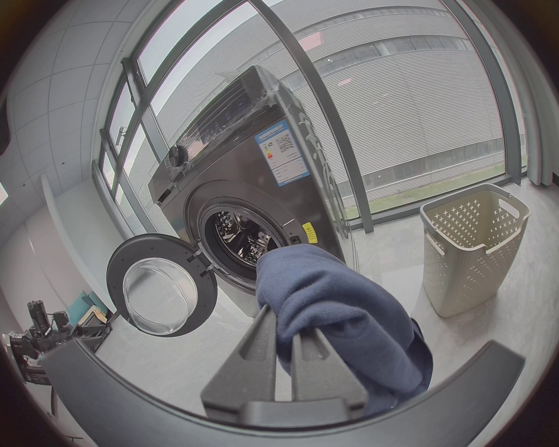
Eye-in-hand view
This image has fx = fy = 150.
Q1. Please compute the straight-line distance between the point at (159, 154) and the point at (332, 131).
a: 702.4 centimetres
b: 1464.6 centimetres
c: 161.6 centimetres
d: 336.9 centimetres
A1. c: 161.6 centimetres

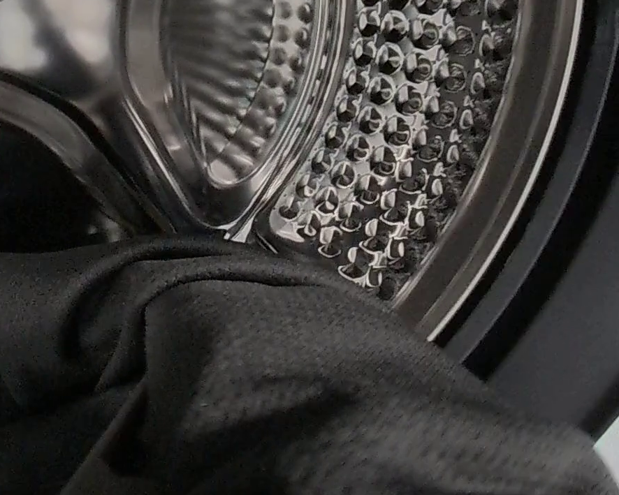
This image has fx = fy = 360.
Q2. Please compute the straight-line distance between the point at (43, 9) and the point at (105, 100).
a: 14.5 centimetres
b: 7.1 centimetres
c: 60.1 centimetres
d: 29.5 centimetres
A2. b: 7.1 centimetres

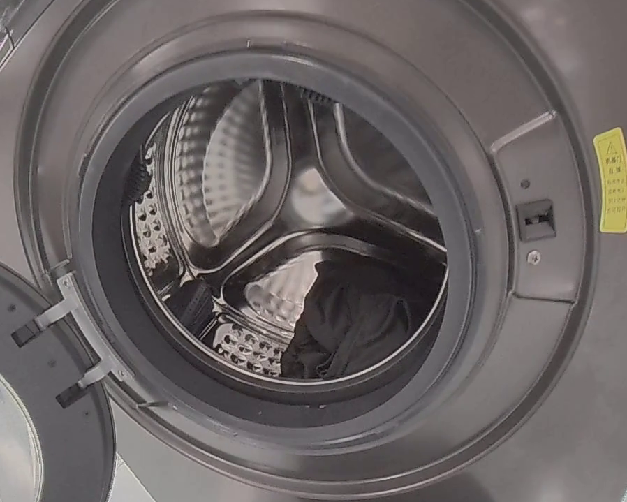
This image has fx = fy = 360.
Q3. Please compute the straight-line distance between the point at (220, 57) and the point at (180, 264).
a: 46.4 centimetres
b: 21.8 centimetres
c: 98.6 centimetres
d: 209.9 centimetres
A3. a: 46.4 centimetres

